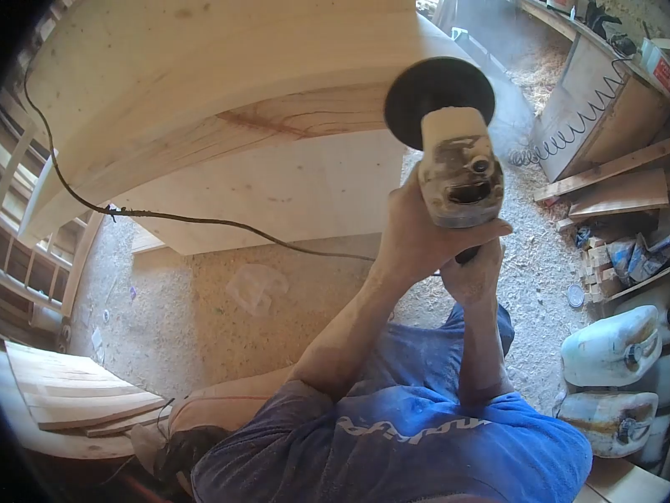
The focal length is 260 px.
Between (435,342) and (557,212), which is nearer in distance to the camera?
(435,342)

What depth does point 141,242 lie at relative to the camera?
116.5cm

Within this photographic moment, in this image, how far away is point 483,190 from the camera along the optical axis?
180 millimetres

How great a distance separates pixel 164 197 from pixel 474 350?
87.7 cm

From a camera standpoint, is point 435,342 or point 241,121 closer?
point 241,121

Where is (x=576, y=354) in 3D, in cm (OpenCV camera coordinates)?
(87.5, 39.3, 56.9)

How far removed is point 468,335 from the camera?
31.8 cm

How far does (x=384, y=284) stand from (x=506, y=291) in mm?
859

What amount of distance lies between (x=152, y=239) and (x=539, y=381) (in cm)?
194.4

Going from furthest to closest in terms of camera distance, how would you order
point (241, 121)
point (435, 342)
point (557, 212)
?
point (557, 212), point (435, 342), point (241, 121)

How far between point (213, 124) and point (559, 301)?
4.087ft

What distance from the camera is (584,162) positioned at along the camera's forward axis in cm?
68.1

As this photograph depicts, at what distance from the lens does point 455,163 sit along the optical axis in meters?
0.17

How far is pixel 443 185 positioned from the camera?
186mm

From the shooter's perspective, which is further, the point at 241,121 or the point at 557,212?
the point at 557,212

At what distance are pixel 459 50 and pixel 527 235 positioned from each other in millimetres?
1017

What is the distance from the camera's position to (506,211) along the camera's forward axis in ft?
3.13

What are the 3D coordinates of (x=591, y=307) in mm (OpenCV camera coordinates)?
(1142, 265, 694)

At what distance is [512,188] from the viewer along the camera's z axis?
0.99 m

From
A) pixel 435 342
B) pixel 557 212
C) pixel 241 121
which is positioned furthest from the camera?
pixel 557 212

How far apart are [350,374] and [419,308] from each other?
0.67m

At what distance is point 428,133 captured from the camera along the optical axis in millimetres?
176

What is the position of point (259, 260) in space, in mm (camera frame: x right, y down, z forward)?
(-328, 38, 1083)
